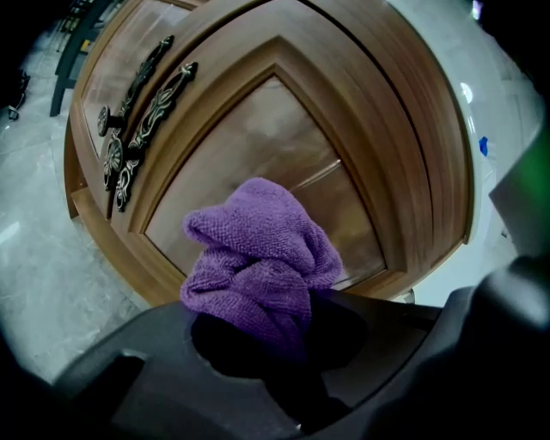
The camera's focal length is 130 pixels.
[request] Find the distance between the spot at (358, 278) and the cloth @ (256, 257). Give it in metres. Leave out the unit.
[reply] 0.099
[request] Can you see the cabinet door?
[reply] Yes.
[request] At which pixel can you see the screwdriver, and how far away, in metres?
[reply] Not in this picture.
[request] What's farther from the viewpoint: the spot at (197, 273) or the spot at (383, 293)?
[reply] spot at (383, 293)
